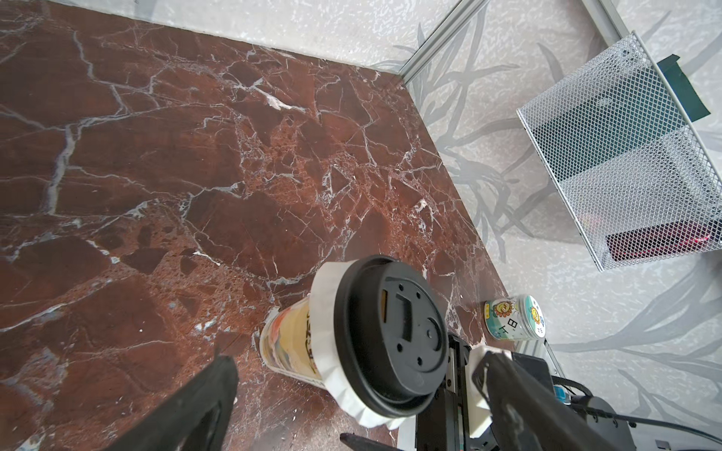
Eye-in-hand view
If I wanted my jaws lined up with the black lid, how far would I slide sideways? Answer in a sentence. The lateral shift required before the jaws line up with the black lid is 0.016 m to the right.
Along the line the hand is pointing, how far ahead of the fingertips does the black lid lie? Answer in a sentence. Depth-wise, along the approach, the black lid lies in front of the fingers by 0.024 m.
